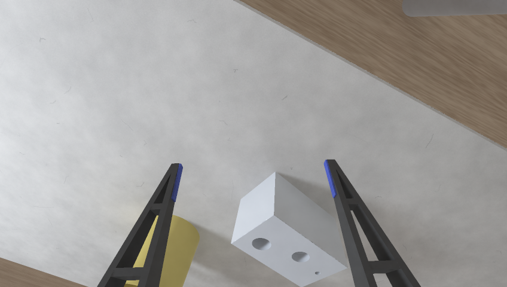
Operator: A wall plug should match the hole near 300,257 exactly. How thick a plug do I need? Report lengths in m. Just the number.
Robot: 0.019
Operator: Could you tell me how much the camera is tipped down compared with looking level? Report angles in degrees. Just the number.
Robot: 59
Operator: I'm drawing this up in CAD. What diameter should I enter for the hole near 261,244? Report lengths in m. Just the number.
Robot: 0.020
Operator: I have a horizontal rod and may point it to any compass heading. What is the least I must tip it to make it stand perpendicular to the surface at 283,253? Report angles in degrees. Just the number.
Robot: 90
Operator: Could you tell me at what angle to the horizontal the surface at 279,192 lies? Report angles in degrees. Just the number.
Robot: 90
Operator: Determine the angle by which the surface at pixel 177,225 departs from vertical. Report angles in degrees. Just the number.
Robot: 0
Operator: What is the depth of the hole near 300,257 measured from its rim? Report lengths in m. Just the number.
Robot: 0.010
